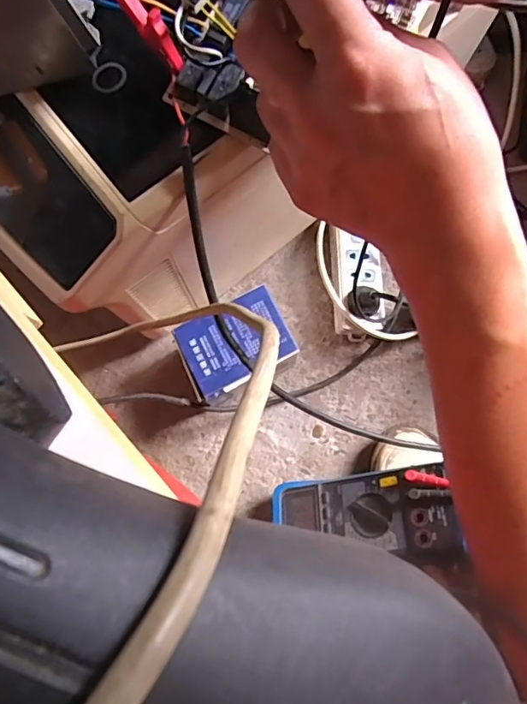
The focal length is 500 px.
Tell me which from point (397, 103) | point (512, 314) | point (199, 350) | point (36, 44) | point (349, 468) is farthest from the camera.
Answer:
point (349, 468)

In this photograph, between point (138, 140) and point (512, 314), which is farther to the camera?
point (138, 140)

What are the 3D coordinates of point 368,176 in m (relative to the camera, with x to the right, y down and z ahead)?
(0.044, -0.073, 0.209)

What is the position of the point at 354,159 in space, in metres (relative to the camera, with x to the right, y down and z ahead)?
(0.037, -0.079, 0.205)

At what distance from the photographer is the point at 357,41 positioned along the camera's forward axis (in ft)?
0.592

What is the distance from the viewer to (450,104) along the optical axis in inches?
7.50

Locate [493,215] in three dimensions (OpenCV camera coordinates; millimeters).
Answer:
(95, -56, 206)

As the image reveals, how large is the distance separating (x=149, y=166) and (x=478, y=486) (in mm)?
516

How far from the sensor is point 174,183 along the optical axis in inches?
12.62

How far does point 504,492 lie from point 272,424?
1.281 feet

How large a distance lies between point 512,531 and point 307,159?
0.185 m

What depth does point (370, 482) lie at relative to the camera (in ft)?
1.684

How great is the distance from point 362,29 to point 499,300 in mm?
117

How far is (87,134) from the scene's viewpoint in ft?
1.835

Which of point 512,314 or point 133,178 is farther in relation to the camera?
point 133,178

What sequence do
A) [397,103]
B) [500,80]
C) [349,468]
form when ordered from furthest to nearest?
[500,80] > [349,468] > [397,103]

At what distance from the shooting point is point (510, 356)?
0.690 ft

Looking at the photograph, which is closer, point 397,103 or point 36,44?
point 397,103

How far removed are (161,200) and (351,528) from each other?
0.363 metres

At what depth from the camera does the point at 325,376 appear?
1.981 ft

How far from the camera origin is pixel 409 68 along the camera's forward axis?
0.603 ft

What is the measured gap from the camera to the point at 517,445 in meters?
0.217

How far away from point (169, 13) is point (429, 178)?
20.8cm
